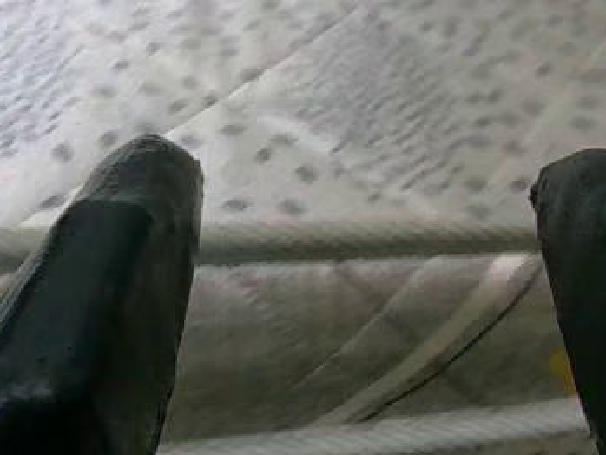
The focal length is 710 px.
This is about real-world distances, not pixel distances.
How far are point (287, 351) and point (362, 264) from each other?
0.121 ft

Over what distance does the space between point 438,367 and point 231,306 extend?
0.078 metres

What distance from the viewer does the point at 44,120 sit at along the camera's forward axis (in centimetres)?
24.6

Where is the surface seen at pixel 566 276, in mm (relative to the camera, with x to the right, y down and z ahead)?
(35, 6, 93)

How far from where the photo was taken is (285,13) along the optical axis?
1.050 ft

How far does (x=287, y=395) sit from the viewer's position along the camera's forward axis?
23.9 centimetres

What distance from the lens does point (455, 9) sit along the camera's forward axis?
34.6 centimetres

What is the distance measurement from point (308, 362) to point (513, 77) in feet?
0.547

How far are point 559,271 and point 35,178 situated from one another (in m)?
0.180

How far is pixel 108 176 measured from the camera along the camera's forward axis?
0.280 feet

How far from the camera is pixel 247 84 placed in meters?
0.280

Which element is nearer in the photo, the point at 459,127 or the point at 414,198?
the point at 414,198

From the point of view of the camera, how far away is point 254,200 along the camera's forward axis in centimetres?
23.7

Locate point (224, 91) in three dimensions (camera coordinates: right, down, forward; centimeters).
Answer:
(-3.1, -5.5, 27.5)

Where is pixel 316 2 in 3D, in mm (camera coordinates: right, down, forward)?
(7, -110, 332)

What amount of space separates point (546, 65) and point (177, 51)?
17.3cm

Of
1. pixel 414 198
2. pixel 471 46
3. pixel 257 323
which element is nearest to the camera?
pixel 257 323

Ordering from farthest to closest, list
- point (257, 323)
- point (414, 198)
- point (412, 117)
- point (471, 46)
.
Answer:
1. point (471, 46)
2. point (412, 117)
3. point (414, 198)
4. point (257, 323)

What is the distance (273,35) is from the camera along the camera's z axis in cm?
30.6

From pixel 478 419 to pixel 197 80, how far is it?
0.551 feet

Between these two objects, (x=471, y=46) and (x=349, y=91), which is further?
(x=471, y=46)

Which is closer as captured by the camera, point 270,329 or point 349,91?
point 270,329

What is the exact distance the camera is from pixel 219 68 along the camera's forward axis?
0.932 ft
